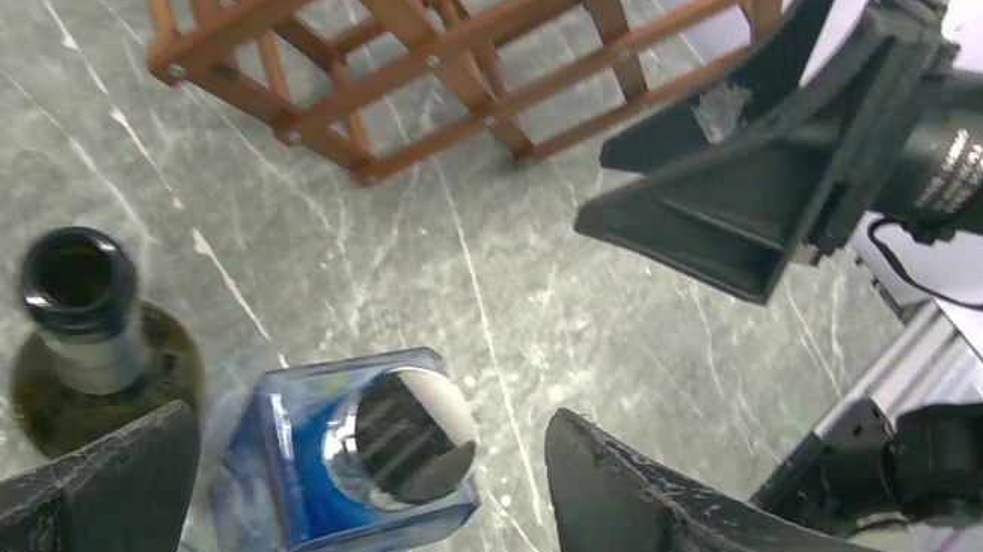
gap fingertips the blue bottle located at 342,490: 3cm
